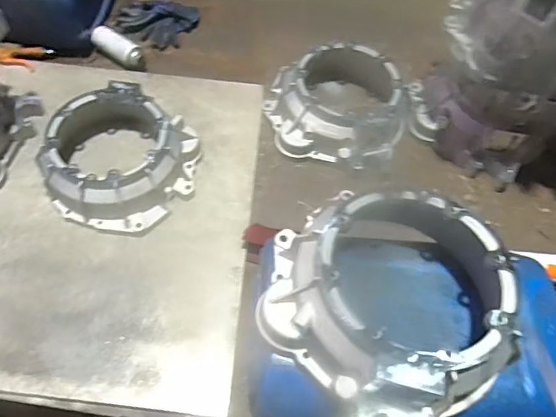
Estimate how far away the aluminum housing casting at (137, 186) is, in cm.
96.8
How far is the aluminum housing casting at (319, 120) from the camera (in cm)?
107.3
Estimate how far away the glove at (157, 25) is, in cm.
127.4
